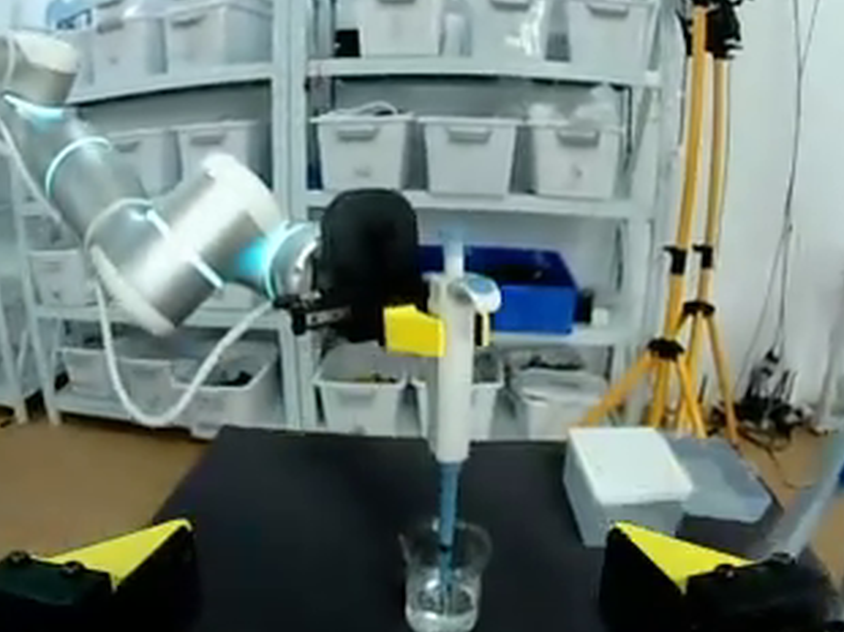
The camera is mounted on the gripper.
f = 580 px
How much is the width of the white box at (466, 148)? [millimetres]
245 millimetres
